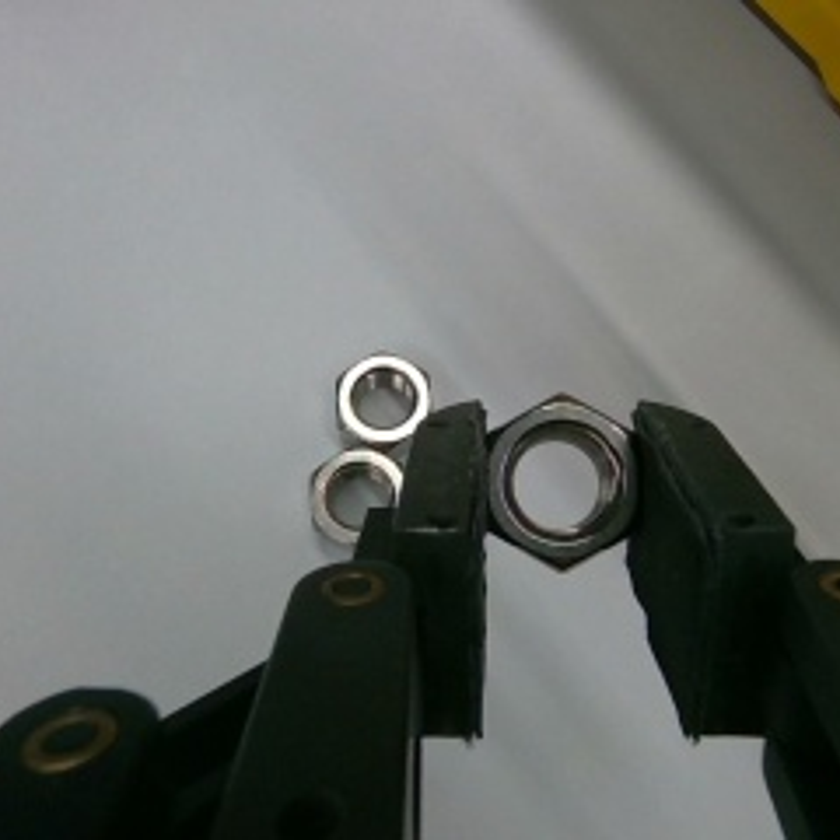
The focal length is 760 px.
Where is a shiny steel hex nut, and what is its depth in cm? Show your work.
Position in the image: (386, 372)
Edges: (383, 355), (383, 449)
Size in pixels = 449 − 355 = 94 px
Actual size ≈ 2.2 cm
Distance from the camera = focal length × actual size / size in pixels = 760 × 2.2 / 94 = 17.8 cm
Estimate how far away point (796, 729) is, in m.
0.069
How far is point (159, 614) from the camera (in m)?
0.160
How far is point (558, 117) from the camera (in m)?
0.207
